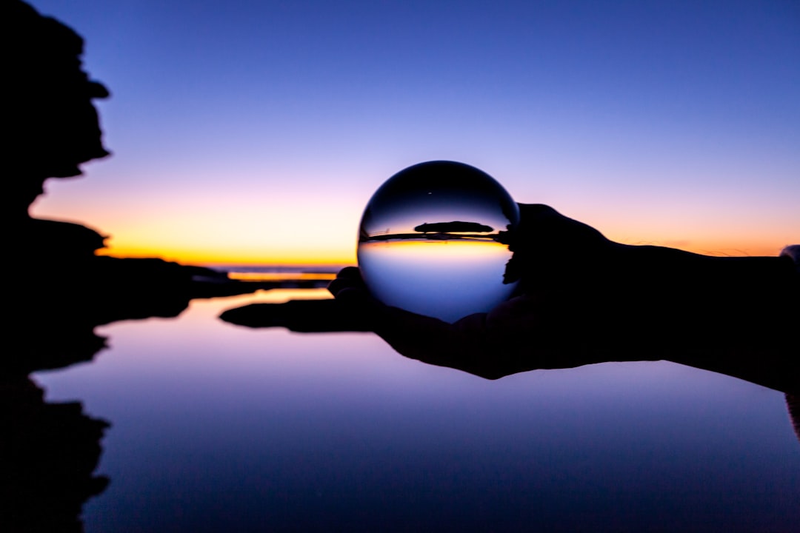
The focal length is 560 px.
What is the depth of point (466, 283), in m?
0.269
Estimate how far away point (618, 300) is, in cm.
22.5
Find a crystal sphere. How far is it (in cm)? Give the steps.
Pixel: (438, 240)
Endpoints: (394, 306), (484, 173)
Span in the image = √((484 − 394)² + (306 − 173)²) = 161 px
True span ≈ 7.9 cm
Depth = focal length × true span / span in the image = 560 × 7.9 / 161 = 27.5 cm
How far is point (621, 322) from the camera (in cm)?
22.7
